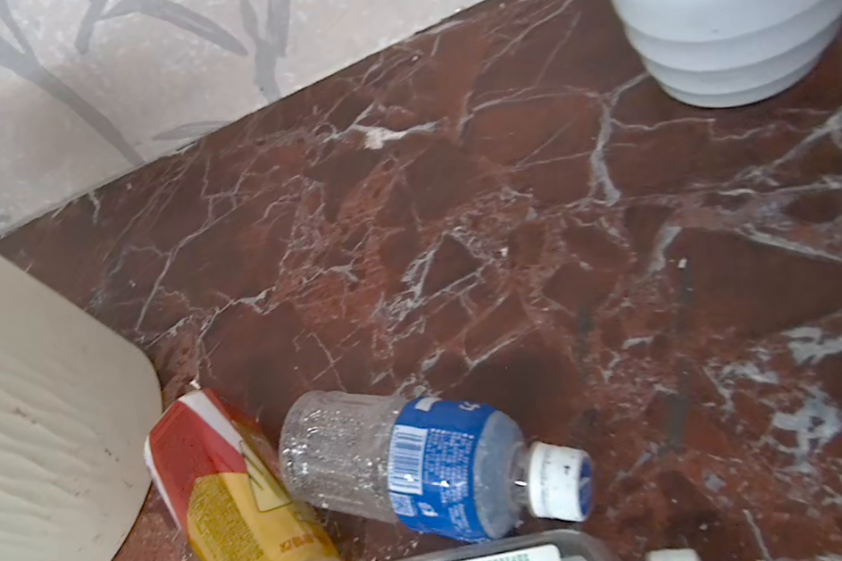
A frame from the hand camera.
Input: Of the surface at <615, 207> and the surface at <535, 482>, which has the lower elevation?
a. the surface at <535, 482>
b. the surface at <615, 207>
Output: b
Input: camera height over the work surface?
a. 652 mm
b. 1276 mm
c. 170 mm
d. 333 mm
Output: d
